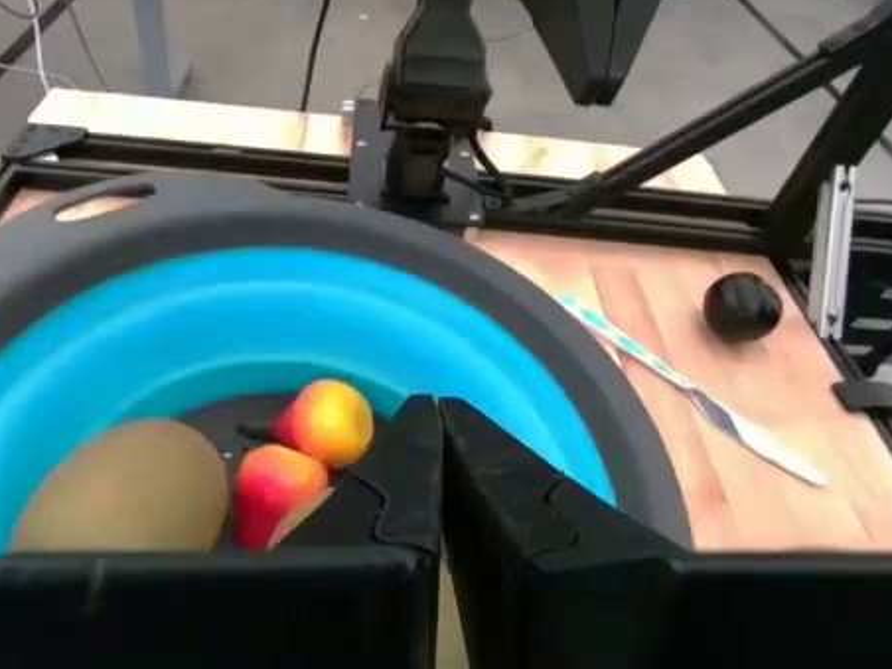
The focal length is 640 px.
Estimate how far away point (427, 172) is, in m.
0.572
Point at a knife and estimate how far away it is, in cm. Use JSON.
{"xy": [727, 421], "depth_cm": 47.7}
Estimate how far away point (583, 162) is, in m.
0.713
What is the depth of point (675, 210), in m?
0.650
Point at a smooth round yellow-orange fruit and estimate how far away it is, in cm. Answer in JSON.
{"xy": [135, 492], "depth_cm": 16.8}
